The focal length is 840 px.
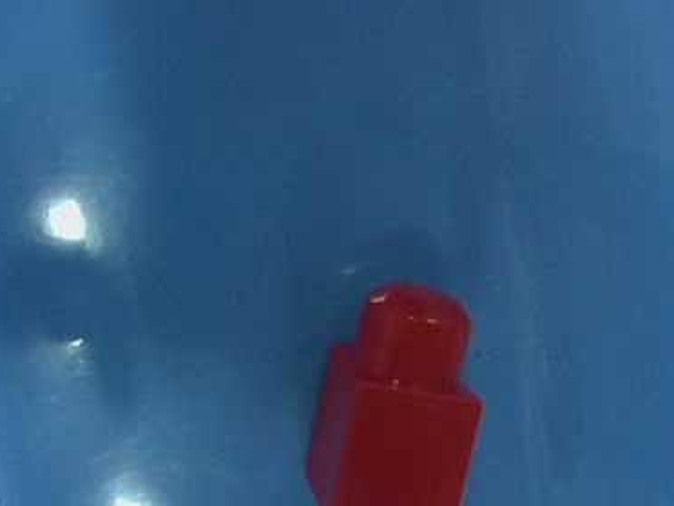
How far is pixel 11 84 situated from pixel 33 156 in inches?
0.67

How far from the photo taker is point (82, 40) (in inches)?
7.50

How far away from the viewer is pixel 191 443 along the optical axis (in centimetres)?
21.5

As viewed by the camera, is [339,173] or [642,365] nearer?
[339,173]

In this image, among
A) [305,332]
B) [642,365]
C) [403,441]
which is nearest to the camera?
[403,441]

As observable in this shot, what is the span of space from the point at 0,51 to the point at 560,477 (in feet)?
0.605

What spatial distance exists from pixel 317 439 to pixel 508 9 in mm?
116

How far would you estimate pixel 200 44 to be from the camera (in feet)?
0.646

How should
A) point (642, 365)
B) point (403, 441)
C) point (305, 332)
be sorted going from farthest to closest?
point (642, 365) → point (305, 332) → point (403, 441)

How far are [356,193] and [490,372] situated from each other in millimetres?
62

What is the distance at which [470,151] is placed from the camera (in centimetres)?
21.7

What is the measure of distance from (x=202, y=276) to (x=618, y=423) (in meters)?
0.124

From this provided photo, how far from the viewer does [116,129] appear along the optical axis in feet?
0.643

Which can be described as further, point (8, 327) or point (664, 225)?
point (664, 225)

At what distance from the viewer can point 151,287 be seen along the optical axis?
205 millimetres

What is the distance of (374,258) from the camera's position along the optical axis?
0.217 metres

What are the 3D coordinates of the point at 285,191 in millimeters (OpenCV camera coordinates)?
(-13, -15, 208)

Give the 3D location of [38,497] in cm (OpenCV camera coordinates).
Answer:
(-7.6, 6.3, 20.7)

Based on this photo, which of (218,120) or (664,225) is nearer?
(218,120)

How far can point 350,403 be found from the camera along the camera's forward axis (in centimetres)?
19.2

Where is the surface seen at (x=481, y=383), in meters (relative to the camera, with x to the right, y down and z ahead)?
(0.039, 0.035, 0.230)

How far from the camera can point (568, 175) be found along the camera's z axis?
0.734 ft

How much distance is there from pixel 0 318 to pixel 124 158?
0.049 m
